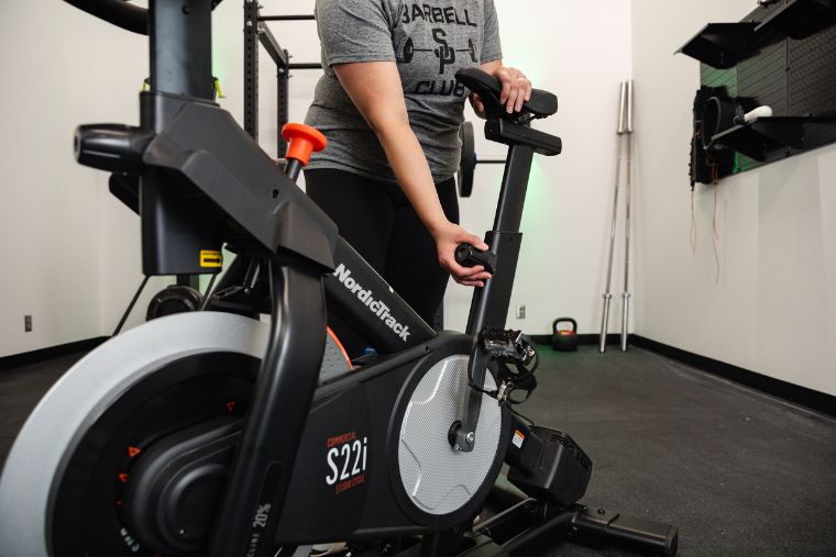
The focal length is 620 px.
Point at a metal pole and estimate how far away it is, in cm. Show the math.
Position in the image: (612, 229)
Opposite edges: (603, 352), (625, 81)
Apparent span = √((625 − 603)² + (352 − 81)²) = 272 px
Actual span ≈ 206.9 cm
Depth = focal length × actual span ÷ apparent span = 620 × 206.9 ÷ 272 = 471.6 cm
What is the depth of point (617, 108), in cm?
486.9
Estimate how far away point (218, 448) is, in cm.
97.9
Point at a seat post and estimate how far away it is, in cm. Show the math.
Position in the image: (503, 244)
Opposite edges: (474, 334), (523, 145)
Apparent span = √((523 − 474)² + (334 − 145)²) = 195 px
Actual span ≈ 45.7 cm
Depth = focal length × actual span ÷ apparent span = 620 × 45.7 ÷ 195 = 145.3 cm
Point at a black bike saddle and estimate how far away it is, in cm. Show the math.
Position in the image: (494, 91)
Opposite edges: (455, 78), (553, 113)
Apparent span = √((553 − 455)² + (113 − 78)²) = 104 px
Actual span ≈ 23.1 cm
Depth = focal length × actual span ÷ apparent span = 620 × 23.1 ÷ 104 = 137.7 cm
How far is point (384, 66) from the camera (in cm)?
133.6
